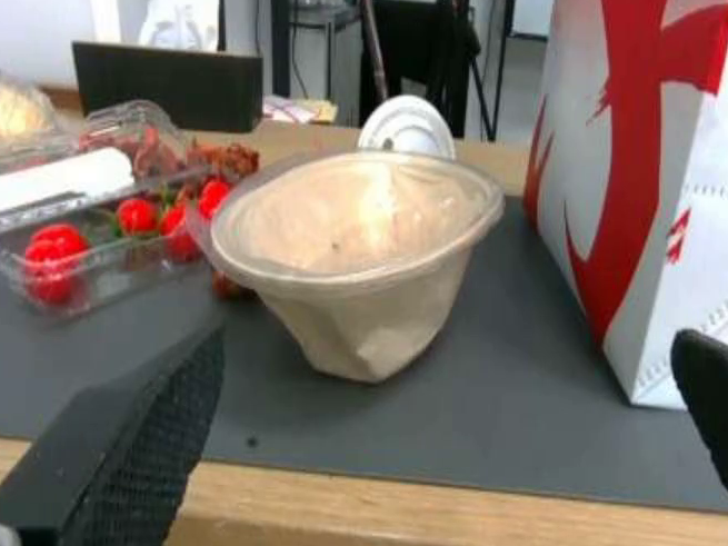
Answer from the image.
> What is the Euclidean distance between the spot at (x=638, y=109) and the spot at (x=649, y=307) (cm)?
about 8.4 cm
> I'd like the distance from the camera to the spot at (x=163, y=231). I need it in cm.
about 41.2 cm
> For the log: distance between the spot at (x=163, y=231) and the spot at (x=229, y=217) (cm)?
about 12.9 cm
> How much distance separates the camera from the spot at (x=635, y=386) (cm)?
about 28.8 cm
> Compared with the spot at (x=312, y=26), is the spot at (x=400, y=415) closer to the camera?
yes
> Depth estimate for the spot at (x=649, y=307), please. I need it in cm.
about 27.7 cm
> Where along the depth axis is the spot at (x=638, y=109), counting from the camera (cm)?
about 29.4 cm
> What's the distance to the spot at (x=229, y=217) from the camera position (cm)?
about 30.5 cm
